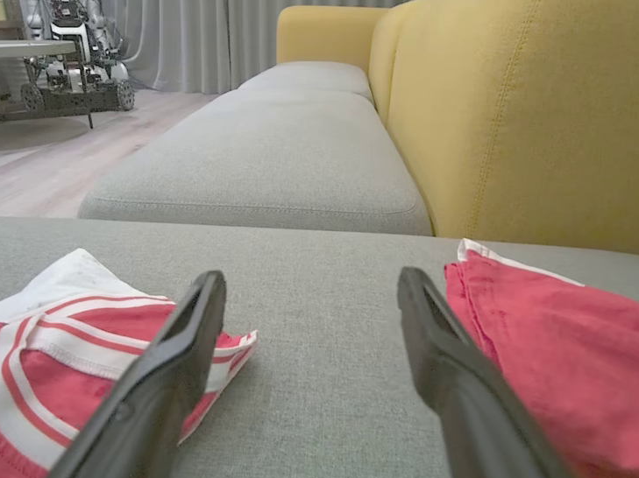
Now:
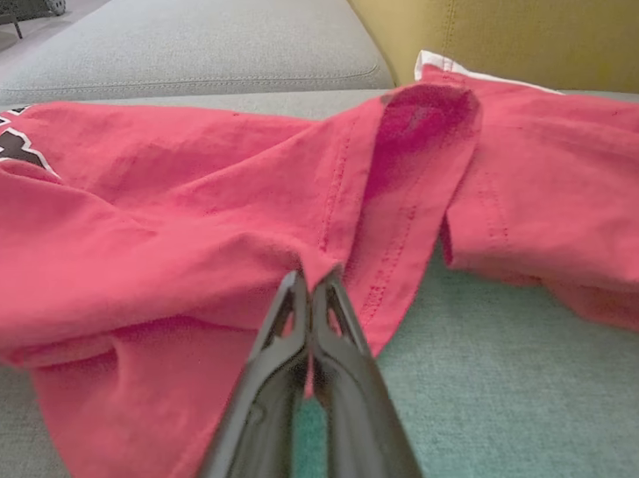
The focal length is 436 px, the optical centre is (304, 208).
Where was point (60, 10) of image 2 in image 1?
[129, 107]
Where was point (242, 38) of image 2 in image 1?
[300, 172]
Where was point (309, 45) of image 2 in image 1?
[358, 182]
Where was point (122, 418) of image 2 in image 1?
out of view
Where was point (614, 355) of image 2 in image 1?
out of view
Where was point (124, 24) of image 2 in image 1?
[200, 149]
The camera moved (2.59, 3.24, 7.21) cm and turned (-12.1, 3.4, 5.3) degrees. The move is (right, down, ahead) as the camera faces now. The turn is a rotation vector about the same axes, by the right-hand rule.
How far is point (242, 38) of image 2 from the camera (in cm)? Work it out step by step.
In image 1: (300, 172)
Lens distortion: small
Without the rotation = (300, 172) rotated by (12.1, -3.4, -5.3) degrees = (265, 78)
Shift in y = 78 - 38 = 40 px
Pixels from centre = 78 - 208 = -130 px
Depth = (focal length * move down - pixels from centre * move ahead) / shift = (436 * 3.24 - (-130) * 7.21) / 40 = (1412.64 - (-937.3)) / 40 = 2349.94 / 40 = 58.7 cm
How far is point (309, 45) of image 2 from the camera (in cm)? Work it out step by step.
In image 1: (358, 182)
Lens distortion: small
Without the rotation = (358, 182) rotated by (12.1, -3.4, -5.3) degrees = (326, 84)
Shift in y = 84 - 45 = 39 px
Pixels from centre = 84 - 208 = -124 px
Depth = (focal length * move down - pixels from centre * move ahead) / shift = (436 * 3.24 - (-124) * 7.21) / 39 = (1412.64 - (-894.04)) / 39 = 2306.68 / 39 = 59.1 cm
